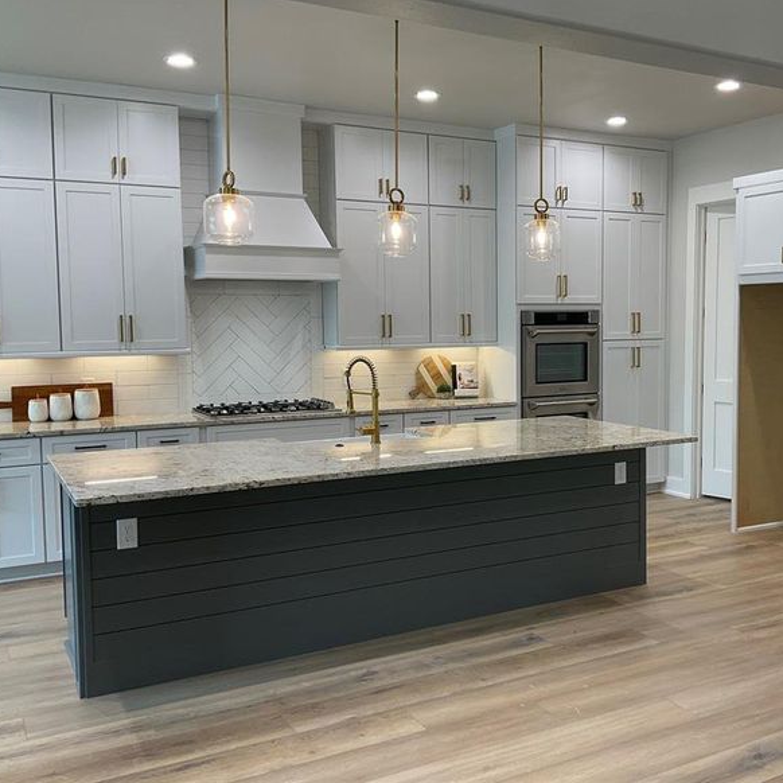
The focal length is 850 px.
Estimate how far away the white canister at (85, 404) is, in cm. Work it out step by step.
Endpoints: (87, 387), (87, 420)
Real span ≈ 20.5 cm
Apparent span = 420 - 387 = 33 px
Distance = focal length · real span / apparent span = 850 · 20.5 / 33 = 528.0 cm
